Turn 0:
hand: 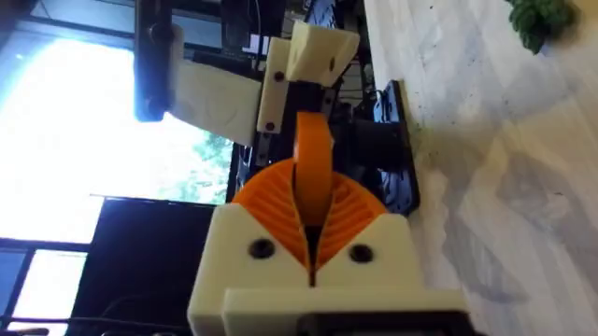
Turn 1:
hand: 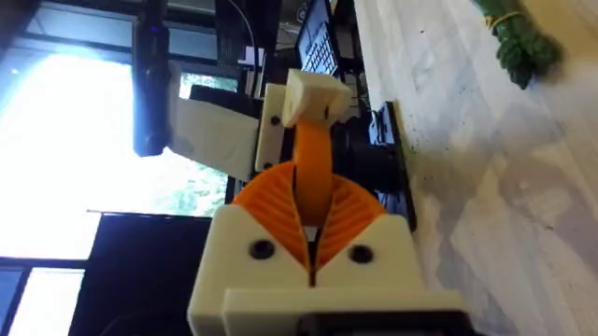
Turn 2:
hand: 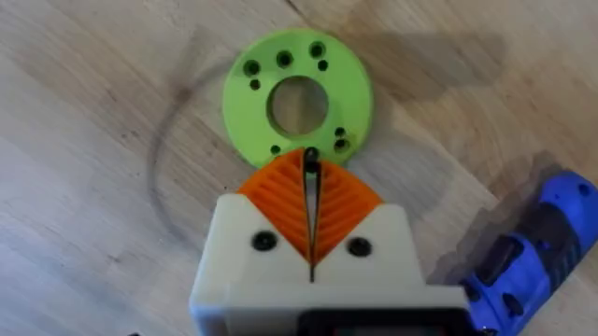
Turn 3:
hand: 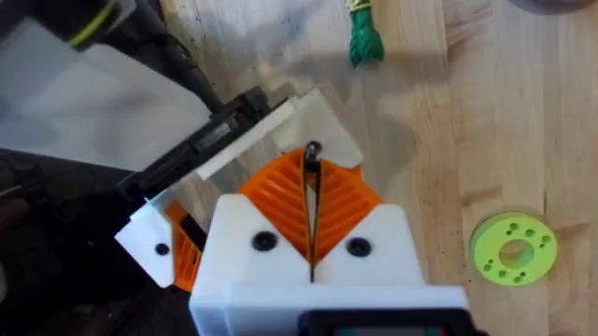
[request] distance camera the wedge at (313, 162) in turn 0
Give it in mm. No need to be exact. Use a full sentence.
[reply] The distance from the camera to the wedge at (313, 162) in turn 0 is 182 millimetres.
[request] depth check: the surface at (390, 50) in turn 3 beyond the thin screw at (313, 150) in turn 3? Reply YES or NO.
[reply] YES.
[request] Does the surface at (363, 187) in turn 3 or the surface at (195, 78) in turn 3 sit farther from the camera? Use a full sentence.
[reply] As for the surface at (363, 187) in turn 3 and the surface at (195, 78) in turn 3, the farther away is the surface at (195, 78) in turn 3.
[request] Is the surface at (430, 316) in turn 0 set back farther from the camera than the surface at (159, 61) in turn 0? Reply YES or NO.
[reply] NO.
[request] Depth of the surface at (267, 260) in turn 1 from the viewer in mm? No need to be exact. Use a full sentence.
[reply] From the lens, the surface at (267, 260) in turn 1 is about 143 millimetres away.
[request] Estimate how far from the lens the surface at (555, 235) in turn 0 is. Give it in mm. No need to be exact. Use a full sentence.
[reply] The camera is separated from the surface at (555, 235) in turn 0 by 225 millimetres.
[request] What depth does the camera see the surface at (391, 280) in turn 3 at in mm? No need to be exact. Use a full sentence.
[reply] Seen from the camera, the surface at (391, 280) in turn 3 lies at a depth of 122 millimetres.
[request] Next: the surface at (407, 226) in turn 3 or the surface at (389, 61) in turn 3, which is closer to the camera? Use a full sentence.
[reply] Checking the surface at (407, 226) in turn 3 against the surface at (389, 61) in turn 3, the one with less depth is the surface at (407, 226) in turn 3.
